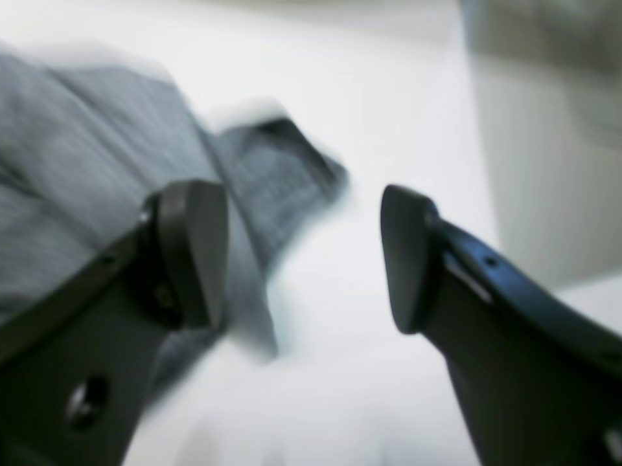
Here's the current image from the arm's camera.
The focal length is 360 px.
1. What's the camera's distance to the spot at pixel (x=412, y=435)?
0.201 meters
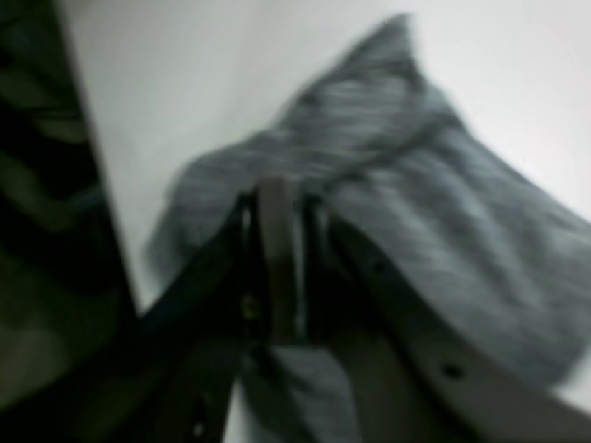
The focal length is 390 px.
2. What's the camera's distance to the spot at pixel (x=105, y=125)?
0.266 meters
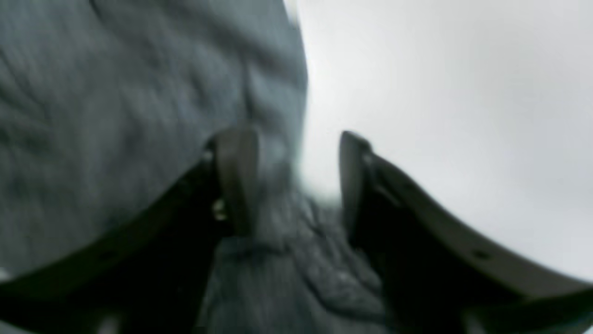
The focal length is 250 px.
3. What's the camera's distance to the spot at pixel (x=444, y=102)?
0.169 meters
